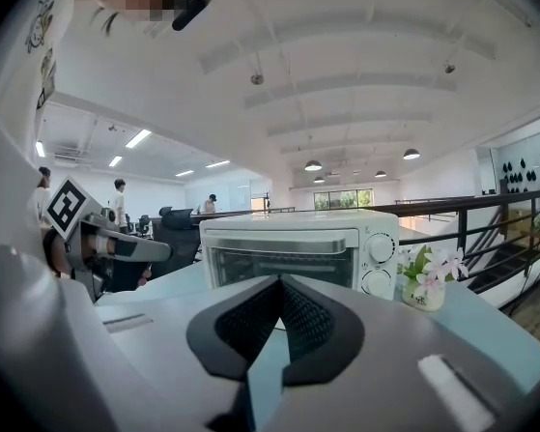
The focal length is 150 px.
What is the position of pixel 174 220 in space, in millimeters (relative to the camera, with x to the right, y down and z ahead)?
(-791, 49, 1104)

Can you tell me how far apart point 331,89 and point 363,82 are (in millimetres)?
718

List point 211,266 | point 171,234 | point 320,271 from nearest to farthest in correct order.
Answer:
point 211,266
point 320,271
point 171,234

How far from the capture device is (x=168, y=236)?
3.599 feet

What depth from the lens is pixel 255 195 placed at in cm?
540.6

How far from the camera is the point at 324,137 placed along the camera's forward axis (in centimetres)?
400.5

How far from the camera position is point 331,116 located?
314.0 cm

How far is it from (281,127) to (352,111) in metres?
1.994

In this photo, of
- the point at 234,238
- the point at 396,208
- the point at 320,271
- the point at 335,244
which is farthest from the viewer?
the point at 396,208

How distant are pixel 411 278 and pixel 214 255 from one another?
1.695ft

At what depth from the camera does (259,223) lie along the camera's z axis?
0.282m

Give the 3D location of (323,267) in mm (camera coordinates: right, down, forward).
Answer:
(173, 172, 450)

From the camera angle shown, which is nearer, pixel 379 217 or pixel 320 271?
pixel 379 217

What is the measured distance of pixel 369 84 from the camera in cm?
193.3

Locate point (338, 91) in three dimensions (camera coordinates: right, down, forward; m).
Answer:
(1.467, -2.742, 2.321)

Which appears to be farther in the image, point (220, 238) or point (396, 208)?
point (396, 208)

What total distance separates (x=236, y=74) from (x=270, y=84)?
724 mm

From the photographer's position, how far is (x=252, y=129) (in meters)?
3.532

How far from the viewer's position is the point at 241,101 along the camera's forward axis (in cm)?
279.3

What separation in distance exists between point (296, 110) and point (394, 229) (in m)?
3.940

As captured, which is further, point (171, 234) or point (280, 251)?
point (171, 234)

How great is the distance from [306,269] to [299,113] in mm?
3928

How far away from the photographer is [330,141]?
4.148 metres
